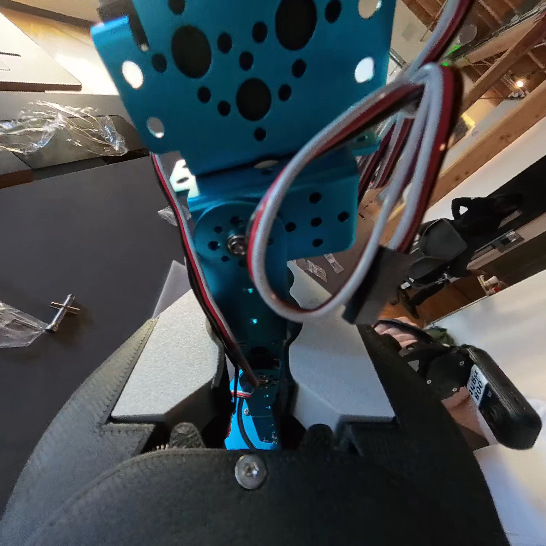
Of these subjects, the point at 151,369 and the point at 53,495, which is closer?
the point at 53,495

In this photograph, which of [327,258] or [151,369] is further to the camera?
[327,258]

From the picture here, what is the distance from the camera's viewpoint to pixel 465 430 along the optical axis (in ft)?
1.20

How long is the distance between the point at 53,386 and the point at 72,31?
4223 millimetres

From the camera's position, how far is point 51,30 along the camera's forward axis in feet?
8.61

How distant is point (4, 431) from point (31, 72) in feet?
5.02

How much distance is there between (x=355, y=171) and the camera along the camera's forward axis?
0.209 feet

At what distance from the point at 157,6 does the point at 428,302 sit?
15.178 feet

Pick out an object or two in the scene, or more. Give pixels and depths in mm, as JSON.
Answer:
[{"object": "black connector", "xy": [375, 283], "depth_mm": 59}, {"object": "dark grey tabletop", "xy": [65, 230], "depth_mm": 330}, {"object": "blue metal robot-arm assembly", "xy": [250, 60], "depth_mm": 56}, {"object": "small cross-shaped metal wrench", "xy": [63, 309], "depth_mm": 266}]

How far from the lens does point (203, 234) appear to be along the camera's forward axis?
7.0 centimetres

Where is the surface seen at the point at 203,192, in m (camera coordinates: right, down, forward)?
(-0.018, -0.020, 0.068)

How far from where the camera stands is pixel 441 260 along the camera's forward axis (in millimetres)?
2982

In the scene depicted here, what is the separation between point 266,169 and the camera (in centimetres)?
6.9

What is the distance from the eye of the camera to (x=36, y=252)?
29.2 centimetres

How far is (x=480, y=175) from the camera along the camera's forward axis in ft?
16.80

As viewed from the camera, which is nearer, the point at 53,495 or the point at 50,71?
the point at 53,495

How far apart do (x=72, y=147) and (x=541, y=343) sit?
3207 millimetres

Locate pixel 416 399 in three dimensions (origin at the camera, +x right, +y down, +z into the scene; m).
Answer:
(0.036, 0.032, 0.067)
